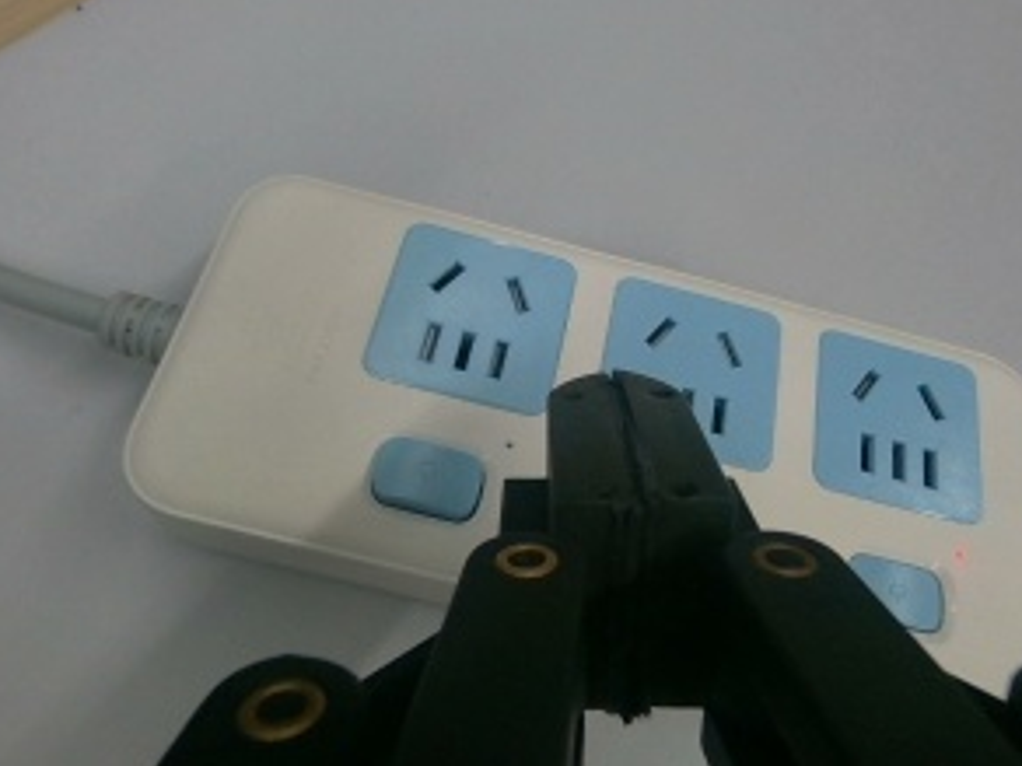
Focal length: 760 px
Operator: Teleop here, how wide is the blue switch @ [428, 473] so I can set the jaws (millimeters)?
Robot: 12 millimeters
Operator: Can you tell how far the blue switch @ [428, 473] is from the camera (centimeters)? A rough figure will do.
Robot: 13 centimeters
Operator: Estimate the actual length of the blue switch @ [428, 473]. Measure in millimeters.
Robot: 19 millimeters
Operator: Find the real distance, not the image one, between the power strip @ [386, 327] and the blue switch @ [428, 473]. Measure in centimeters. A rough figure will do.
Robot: 3 centimeters
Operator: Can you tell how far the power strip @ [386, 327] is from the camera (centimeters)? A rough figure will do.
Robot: 14 centimeters
